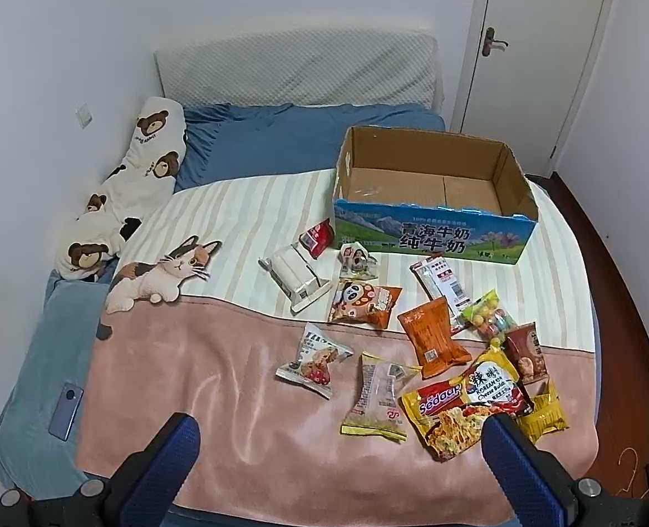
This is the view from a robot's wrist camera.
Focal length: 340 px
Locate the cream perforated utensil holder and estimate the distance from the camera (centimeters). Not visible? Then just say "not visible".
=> not visible
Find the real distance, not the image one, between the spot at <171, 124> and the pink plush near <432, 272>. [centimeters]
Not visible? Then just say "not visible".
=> not visible
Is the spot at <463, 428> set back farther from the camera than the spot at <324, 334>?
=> No.
